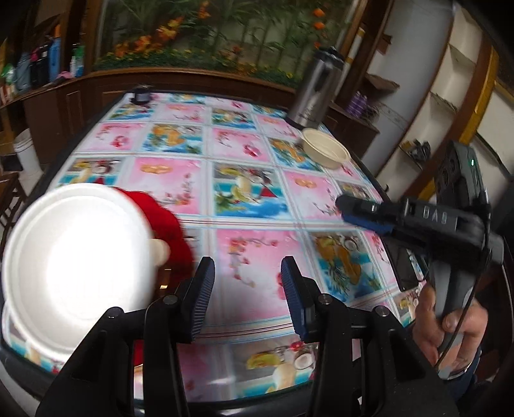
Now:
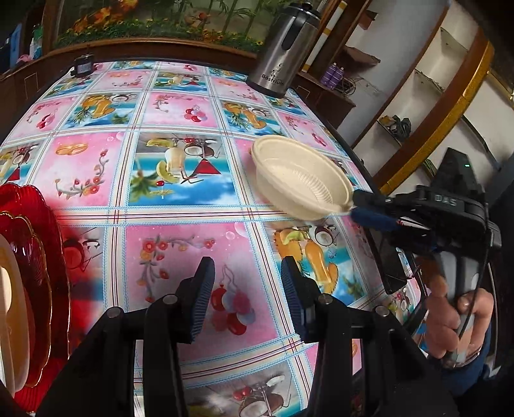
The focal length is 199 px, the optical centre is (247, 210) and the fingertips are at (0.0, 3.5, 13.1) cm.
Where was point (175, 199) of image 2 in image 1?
[249, 213]
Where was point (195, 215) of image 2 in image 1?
[263, 224]
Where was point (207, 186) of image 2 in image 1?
[269, 205]
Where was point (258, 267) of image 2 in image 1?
[306, 261]
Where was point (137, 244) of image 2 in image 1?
[226, 241]
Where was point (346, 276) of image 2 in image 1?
[367, 273]
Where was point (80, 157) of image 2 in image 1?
[166, 176]
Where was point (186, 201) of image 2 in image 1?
[256, 215]
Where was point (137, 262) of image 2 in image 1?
[227, 253]
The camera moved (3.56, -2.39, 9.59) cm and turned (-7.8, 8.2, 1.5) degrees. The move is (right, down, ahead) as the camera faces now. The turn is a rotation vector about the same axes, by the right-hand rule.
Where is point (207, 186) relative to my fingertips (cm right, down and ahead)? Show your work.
In image 1: (269, 205)
Lens distortion: small
Corrected for the turn = (269, 205) rotated by (7.8, -8.2, -1.5) degrees = (240, 177)
Shift in x = 240 - 207 = 33 px
Pixels from centre = 240 - 247 = -7 px
Depth = (focal length * move right - pixels from centre * move ahead) / shift = (199 * 3.56 - (-7) * 9.59) / 33 = (708.44 - (-67.13)) / 33 = 775.57 / 33 = 23.5 cm
Right of the camera = (x - centre x) * depth / focal length = (207 - 247) * 23.5 / 199 = -4.7 cm
Down from the camera = (y - centre y) * depth / focal length = (186 - 210) * 23.5 / 199 = -2.8 cm
From the fingertips = (right, down, depth) - fingertips = (-4.7, -2.8, 23.5) - (0.0, 3.5, 13.1) = (-4.7, -6.3, 10.4) cm
Is that point where the fingertips would close? no
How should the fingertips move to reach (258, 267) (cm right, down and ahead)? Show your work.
In image 1: (306, 261)
Lens distortion: small
Corrected for the turn = (306, 261) rotated by (7.8, -8.2, -1.5) degrees = (276, 231)
Shift in y = 231 - 267 = -36 px
Pixels from centre = 231 - 210 = 21 px
Depth = (focal length * move down - pixels from centre * move ahead) / shift = (199 * (-2.39) - 21 * 9.59) / (-36) = (-475.61 - 201.39) / (-36) = -677 / (-36) = 18.8 cm
Right of the camera = (x - centre x) * depth / focal length = (258 - 247) * 18.8 / 199 = 1.0 cm
Down from the camera = (y - centre y) * depth / focal length = (267 - 210) * 18.8 / 199 = 5.4 cm
From the fingertips = (right, down, depth) - fingertips = (1.0, 5.4, 18.8) - (0.0, 3.5, 13.1) = (1.0, 1.9, 5.7) cm
Is that point where the fingertips would close? no
